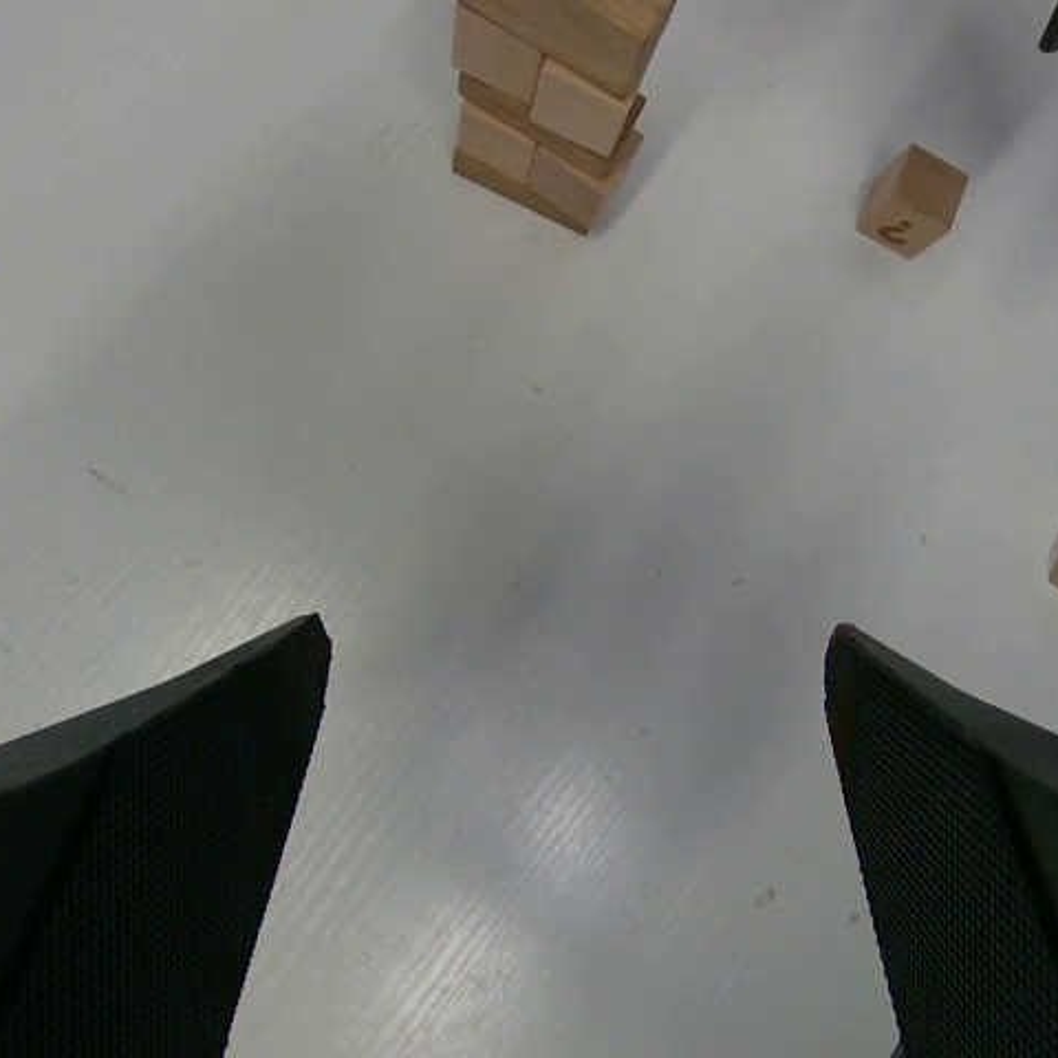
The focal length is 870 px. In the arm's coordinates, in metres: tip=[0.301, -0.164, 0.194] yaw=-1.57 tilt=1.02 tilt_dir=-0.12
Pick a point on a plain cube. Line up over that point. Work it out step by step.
Plain cube: pixel (503, 148)
Spot straight below the gripper: (495, 640)
Gap right in the picture ≈ -0.005 m
Gap up in the picture ≈ 0.179 m
Picture right, in the arm's axes = (cos(yaw), sin(yaw)) = (cos(-1.57), sin(-1.57)) = (0.001, -1.000)
Picture up, in the arm's axes = (-sin(yaw), cos(yaw)) = (1.000, 0.001)
Move = gap right × picture right + gap up × picture up = -0.005 × (0.001, -1.000) + 0.179 × (1.000, 0.001) = (0.179, 0.005) m
Target = tip + move = (0.301, -0.164) + (0.179, 0.005) = (0.480, -0.159) m
Length of the move = √(0.179² + 0.005²) = 0.179 m
Lined up before the move (within 0.02 m)? 0.179 ≥ 0.02, so no
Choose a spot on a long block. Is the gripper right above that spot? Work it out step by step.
Long block: pixel (600, 38)
Spot straight below the gripper: (495, 640)
Gap right in the picture ≈ 0.017 m
Gap up in the picture ≈ 0.170 m
Picture right, in the arm's axes = (cos(yaw), sin(yaw)) = (cos(-1.57), sin(-1.57)) = (0.001, -1.000)
Picture up, in the arm's axes = (-sin(yaw), cos(yaw)) = (1.000, 0.001)
Move = gap right × picture right + gap up × picture up = 0.017 × (0.001, -1.000) + 0.170 × (1.000, 0.001) = (0.170, -0.017) m
Target = tip + move = (0.301, -0.164) + (0.170, -0.017) = (0.471, -0.181) m
Length of the move = √(0.170² + (-0.017)²) = 0.171 m
Lined up (within 0.02 m)? 0.171 ≥ 0.02, so no
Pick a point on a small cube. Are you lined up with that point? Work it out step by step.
Small cube: pixel (571, 109)
Spot straight below the gripper: (495, 640)
Gap right in the picture ≈ 0.014 m
Gap up in the picture ≈ 0.169 m
Picture right, in the arm's axes = (cos(yaw), sin(yaw)) = (cos(-1.57), sin(-1.57)) = (0.001, -1.000)
Picture up, in the arm's axes = (-sin(yaw), cos(yaw)) = (1.000, 0.001)
Move = gap right × picture right + gap up × picture up = 0.014 × (0.001, -1.000) + 0.169 × (1.000, 0.001) = (0.169, -0.014) m
Target = tip + move = (0.301, -0.164) + (0.169, -0.014) = (0.470, -0.178) m
Length of the move = √(0.169² + (-0.014)²) = 0.170 m
Lined up (within 0.02 m)? 0.170 ≥ 0.02, so no
